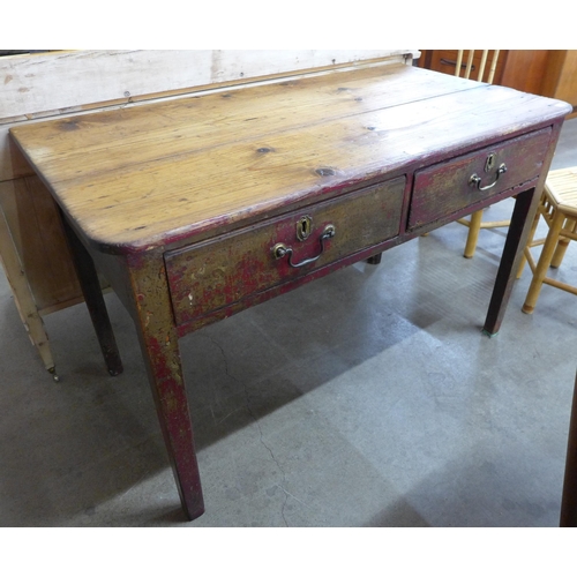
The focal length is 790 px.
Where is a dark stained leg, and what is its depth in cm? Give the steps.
Pixel: (167, 376)
Endpoints: (144, 256), (195, 517)
Size in pixels = sqrt((195 - 144)^2 + (517 - 256)^2) = 266 px
Physical size ≈ 58.2 cm
Distance from the camera = focal length * physical size / size in pixels = 790 * 58.2 / 266 = 172.8 cm
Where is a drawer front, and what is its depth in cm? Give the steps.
Pixel: (257, 244)
Endpoints: (172, 292), (401, 202)
Size in pixels = sqrt((401 - 172)^2 + (292 - 202)^2) = 246 px
Physical size ≈ 54.0 cm
Distance from the camera = focal length * physical size / size in pixels = 790 * 54.0 / 246 = 173.4 cm
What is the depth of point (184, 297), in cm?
165.2
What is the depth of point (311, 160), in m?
1.815
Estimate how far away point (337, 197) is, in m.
1.774
